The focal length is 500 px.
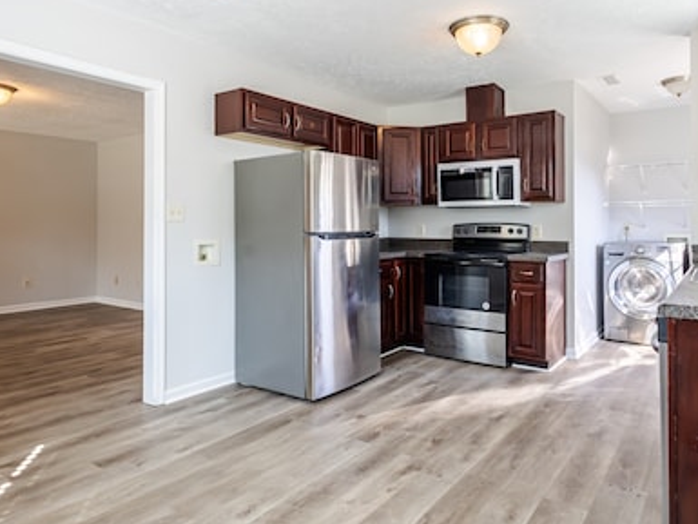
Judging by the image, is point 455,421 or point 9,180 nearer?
point 455,421

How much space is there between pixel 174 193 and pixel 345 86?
1.93 m

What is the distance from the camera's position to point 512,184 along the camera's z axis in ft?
13.6

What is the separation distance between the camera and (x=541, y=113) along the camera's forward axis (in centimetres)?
399

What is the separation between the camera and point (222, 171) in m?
3.67

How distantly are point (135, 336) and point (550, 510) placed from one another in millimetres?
4676

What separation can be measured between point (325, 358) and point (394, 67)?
7.57 feet

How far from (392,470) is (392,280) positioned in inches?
84.3

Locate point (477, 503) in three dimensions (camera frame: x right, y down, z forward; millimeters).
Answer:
(543, 992, 2151)

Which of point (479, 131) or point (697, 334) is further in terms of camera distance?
point (479, 131)

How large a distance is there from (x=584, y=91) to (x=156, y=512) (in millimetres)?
4468

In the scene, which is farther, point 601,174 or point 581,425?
point 601,174

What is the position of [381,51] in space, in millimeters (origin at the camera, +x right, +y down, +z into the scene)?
(245, -1543, 3561)

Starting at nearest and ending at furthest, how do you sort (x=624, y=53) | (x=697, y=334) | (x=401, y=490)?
(x=697, y=334) → (x=401, y=490) → (x=624, y=53)

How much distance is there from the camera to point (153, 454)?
2.74 m

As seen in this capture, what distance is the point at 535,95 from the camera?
4.34m

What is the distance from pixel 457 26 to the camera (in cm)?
300

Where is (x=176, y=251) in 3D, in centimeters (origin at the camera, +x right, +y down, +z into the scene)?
(-112, -9, 344)

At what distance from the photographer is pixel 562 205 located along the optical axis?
424 centimetres

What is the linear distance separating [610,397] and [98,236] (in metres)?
7.42

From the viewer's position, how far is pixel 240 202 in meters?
3.71

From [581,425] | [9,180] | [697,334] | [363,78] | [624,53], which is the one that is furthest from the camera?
[9,180]

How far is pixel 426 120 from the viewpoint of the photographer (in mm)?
5110
